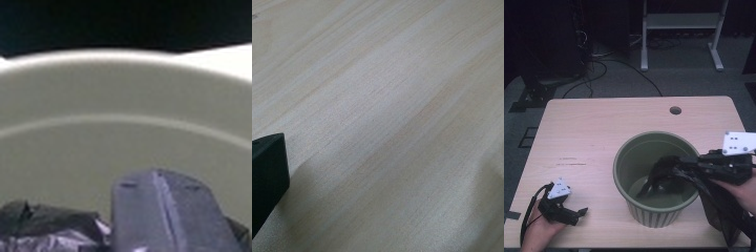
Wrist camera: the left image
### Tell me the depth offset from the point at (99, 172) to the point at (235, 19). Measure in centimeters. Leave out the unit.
123.0

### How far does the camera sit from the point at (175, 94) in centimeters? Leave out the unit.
25.2

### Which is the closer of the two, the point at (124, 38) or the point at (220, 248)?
point at (220, 248)

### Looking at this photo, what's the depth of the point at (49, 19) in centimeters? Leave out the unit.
131.2

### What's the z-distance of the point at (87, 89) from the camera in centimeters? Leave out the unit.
25.1

